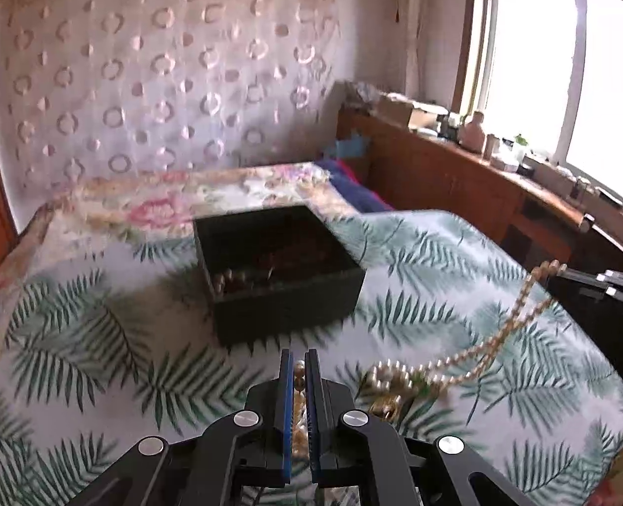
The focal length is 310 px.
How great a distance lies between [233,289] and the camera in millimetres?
277

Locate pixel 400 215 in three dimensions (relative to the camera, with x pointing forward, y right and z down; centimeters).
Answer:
(48.5, 14.5, -6.3)

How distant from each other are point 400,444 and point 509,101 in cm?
218.3

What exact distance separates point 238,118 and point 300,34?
75.8cm

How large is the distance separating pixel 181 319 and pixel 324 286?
133 mm

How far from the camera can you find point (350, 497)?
0.148 metres

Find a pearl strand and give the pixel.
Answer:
[298, 416]

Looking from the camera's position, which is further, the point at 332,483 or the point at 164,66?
the point at 164,66

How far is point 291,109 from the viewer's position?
202.2 cm

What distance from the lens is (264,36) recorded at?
5.423 feet

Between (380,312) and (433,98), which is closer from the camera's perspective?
(380,312)

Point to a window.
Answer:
[573, 83]

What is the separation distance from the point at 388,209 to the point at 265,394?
1192mm

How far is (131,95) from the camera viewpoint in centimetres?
149.2

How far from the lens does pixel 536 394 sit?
8.58 inches

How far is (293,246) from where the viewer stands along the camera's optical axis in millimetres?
347

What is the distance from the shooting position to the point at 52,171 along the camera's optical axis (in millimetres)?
1437

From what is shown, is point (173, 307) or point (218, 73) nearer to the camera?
point (173, 307)

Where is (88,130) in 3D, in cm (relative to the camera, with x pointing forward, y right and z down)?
(145.6, -139.8, -82.6)

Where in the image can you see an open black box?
(279,271)
